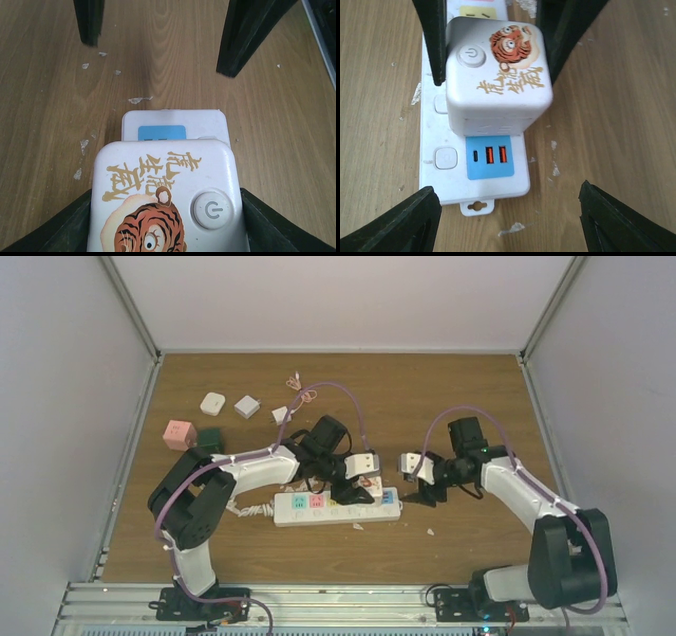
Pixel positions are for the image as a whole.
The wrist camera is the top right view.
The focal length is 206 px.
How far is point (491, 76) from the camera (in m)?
0.10
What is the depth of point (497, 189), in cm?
14.7
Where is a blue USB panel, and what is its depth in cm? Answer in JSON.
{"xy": [490, 156], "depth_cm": 15.2}
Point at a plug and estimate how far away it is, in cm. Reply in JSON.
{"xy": [497, 73], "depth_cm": 10.6}
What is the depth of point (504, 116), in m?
0.11
